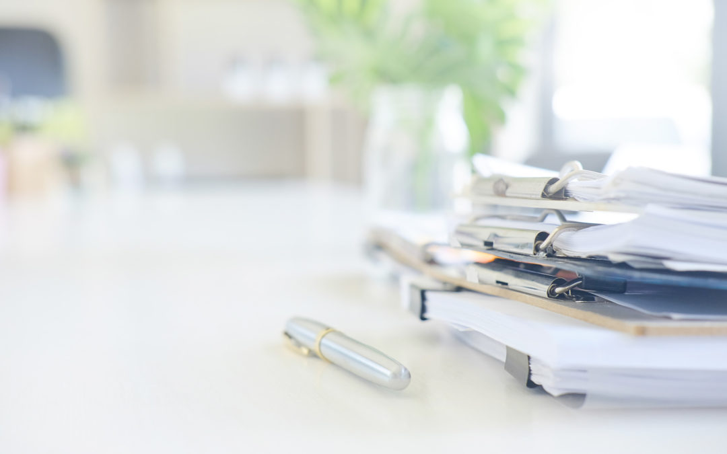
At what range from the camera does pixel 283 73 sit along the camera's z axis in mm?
3518

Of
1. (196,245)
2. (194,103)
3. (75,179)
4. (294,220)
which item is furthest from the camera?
(194,103)

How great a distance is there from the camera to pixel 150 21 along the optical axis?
3570mm

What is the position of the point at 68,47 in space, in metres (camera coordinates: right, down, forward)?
(-1.57, -0.96, 3.66)

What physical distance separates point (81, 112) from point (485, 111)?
3.06m

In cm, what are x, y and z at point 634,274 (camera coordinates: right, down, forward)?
(12, 2, 31)

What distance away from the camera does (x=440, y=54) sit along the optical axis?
88 centimetres

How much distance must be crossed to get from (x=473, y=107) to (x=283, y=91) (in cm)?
272

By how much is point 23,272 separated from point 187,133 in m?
2.99

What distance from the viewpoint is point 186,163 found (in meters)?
3.81

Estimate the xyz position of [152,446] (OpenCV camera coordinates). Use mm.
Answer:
(-93, 97, 301)

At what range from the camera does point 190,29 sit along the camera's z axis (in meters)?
3.45

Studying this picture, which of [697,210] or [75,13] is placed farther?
[75,13]

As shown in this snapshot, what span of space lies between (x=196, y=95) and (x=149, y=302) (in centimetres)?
300

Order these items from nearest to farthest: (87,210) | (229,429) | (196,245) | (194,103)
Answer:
(229,429) → (196,245) → (87,210) → (194,103)

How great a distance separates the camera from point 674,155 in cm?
132

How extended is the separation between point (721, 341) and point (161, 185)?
354 centimetres

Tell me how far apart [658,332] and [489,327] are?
10cm

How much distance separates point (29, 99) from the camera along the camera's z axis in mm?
3770

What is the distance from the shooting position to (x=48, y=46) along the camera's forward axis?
366cm

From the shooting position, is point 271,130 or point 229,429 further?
point 271,130

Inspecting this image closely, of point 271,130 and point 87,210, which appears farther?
point 271,130

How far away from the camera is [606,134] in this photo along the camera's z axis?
1546mm
